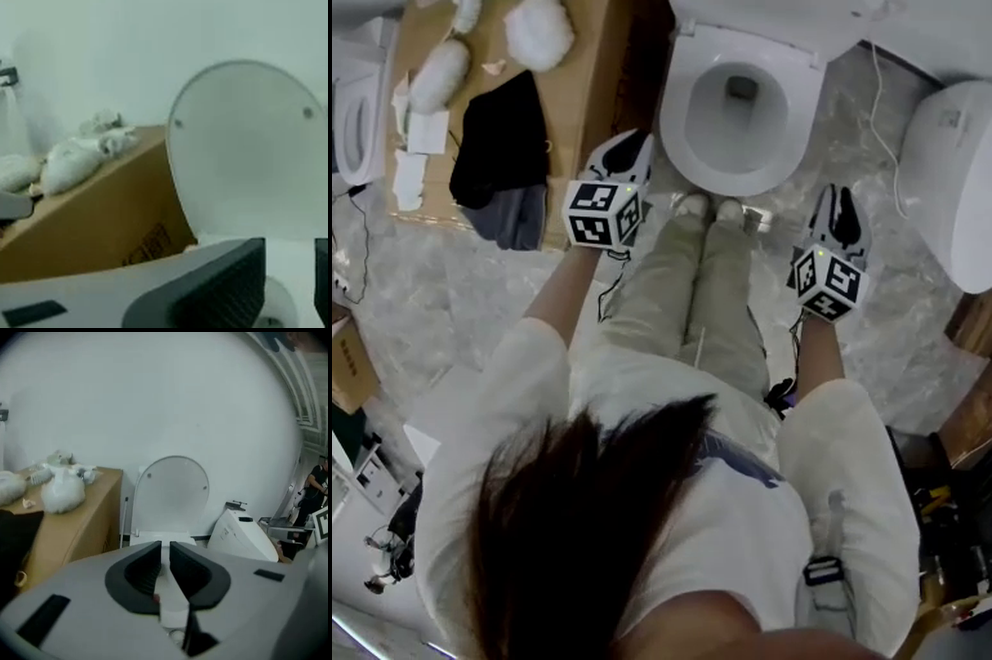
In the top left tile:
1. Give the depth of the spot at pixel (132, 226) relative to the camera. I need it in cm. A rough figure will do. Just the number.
61
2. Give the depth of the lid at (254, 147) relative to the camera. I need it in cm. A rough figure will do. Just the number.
42
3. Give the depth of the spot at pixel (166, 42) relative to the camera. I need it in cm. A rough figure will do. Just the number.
71
